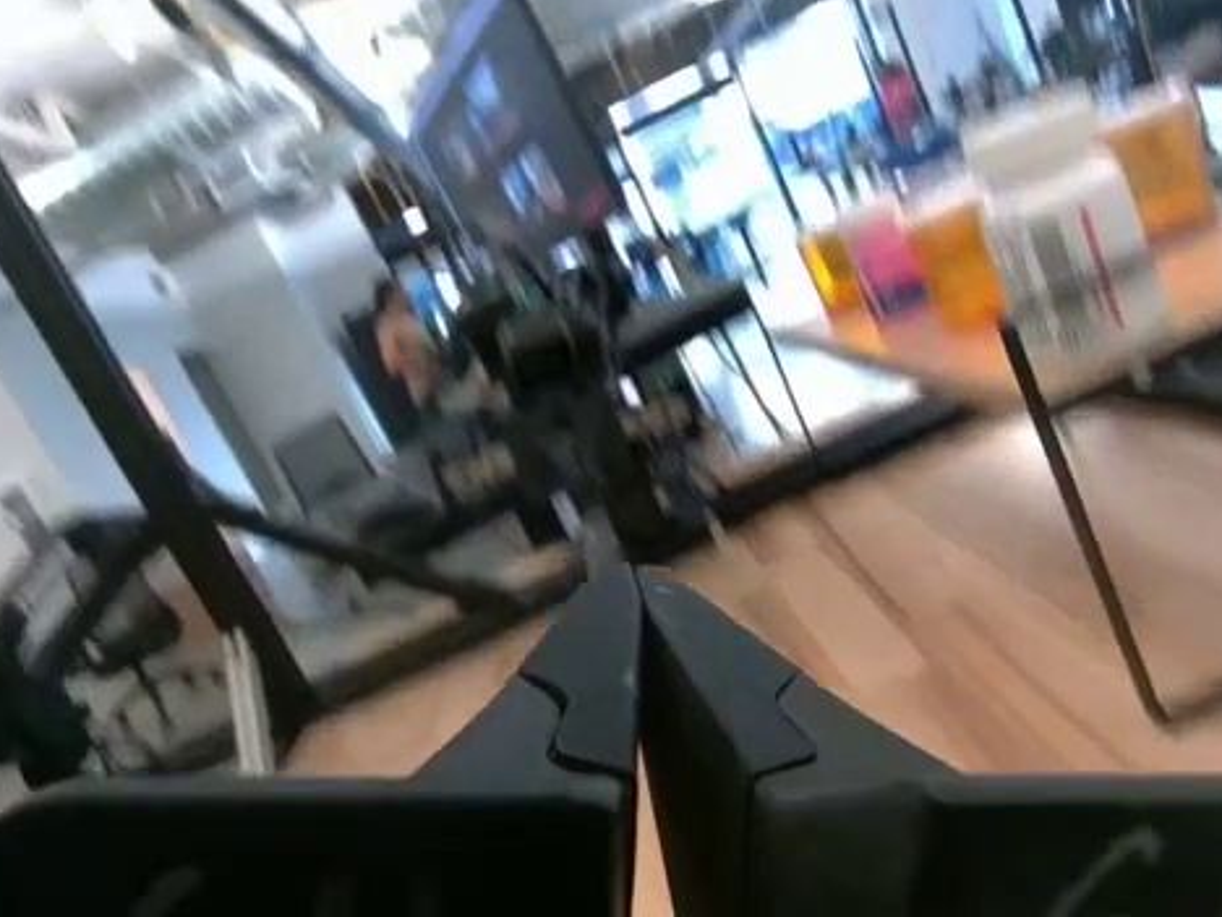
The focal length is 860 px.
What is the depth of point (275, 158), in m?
4.184
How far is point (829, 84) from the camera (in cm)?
406.9
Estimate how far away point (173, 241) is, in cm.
426.7
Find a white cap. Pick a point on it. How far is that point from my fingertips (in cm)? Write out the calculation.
Where the fingertips would meet: at (643, 596), depth ≈ 10.9 cm
White cap: at (1040, 134), depth ≈ 30.5 cm
Ahead = object depth - fingertip depth = 30.5 - 10.9 = 19.6 cm
Right of the fingertips ≈ 16.2 cm
Down from the fingertips ≈ -13.2 cm
Distance = sqrt(ahead^2 + right^2 + down^2) = sqrt(19.6^2 + 16.2^2 + (-13.2)^2) = 28.7 cm
